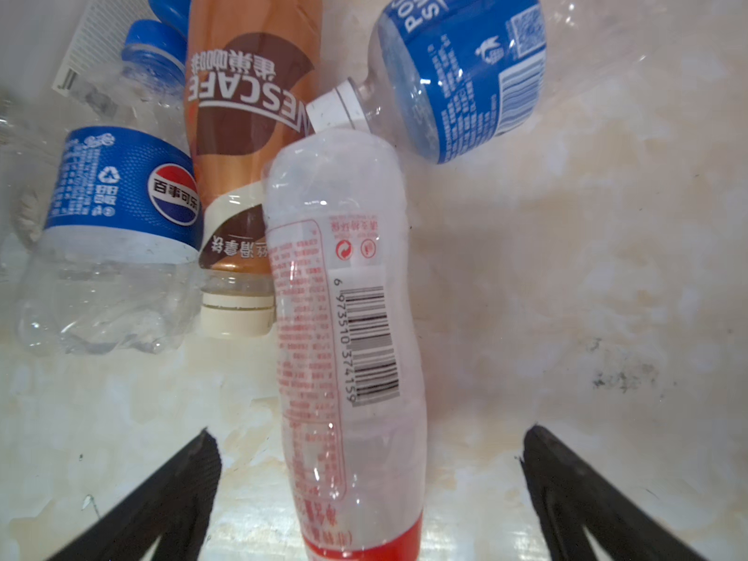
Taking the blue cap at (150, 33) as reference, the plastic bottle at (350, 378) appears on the right side in the photo.
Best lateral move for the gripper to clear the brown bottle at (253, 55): right.
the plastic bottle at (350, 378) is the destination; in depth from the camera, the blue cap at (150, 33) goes closer
